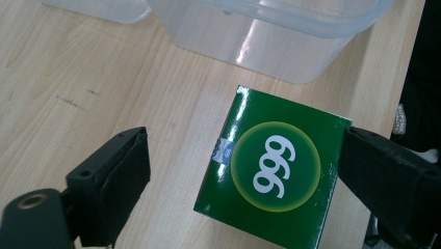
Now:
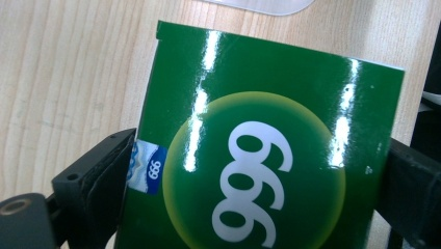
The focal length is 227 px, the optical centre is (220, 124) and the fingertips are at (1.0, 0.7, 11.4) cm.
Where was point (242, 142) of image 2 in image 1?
[271, 144]
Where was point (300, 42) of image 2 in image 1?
[308, 100]
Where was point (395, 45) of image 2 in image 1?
[370, 109]
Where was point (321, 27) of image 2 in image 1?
[322, 93]
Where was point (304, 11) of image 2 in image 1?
[312, 83]
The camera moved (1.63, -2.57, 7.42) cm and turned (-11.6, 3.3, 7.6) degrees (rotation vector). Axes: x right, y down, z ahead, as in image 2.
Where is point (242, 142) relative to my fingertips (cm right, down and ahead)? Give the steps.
In image 1: (271, 144)
Lens distortion: small
Corrected for the turn = (271, 144) rotated by (11.6, -3.3, -7.6) degrees = (257, 92)
Disparity in y = 92 - 142 = -50 px
Pixels from centre = 92 - 124 = -32 px
Depth = (focal length * move down - pixels from centre * move ahead) / disparity = (227 * (-2.57) - (-32) * 7.42) / (-50) = (-583.39 - (-237.44)) / (-50) = -345.95 / (-50) = 6.9 cm
Right of the camera = (x - centre x) * depth / focal length = (242 - 220) * 6.9 / 227 = 0.7 cm
Down from the camera = (y - centre y) * depth / focal length = (142 - 124) * 6.9 / 227 = 0.5 cm
Offset = (right, down, depth) - fingertips = (0.7, 0.5, 6.9) - (1.0, 0.7, 11.4) = (-0.3, -0.2, -4.5) cm
Would closing now pinch that exact spot? maybe
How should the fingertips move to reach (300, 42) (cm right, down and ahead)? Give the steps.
In image 1: (308, 100)
Lens distortion: small
Corrected for the turn = (308, 100) rotated by (11.6, -3.3, -7.6) degrees = (290, 42)
Disparity in x = 290 - 300 = -10 px
Pixels from centre = 290 - 220 = 70 px
Depth = (focal length * move right - pixels from centre * move ahead) / disparity = (227 * 1.63 - 70 * 7.42) / (-10) = (370.01 - 519.4) / (-10) = -149.39 / (-10) = 14.9 cm
Right of the camera = (x - centre x) * depth / focal length = (300 - 220) * 14.9 / 227 = 5.3 cm
Down from the camera = (y - centre y) * depth / focal length = (42 - 124) * 14.9 / 227 = -5.4 cm
Offset = (right, down, depth) - fingertips = (5.3, -5.4, 14.9) - (1.0, 0.7, 11.4) = (4.3, -6.1, 3.5) cm
Would closing now pinch that exact spot? no
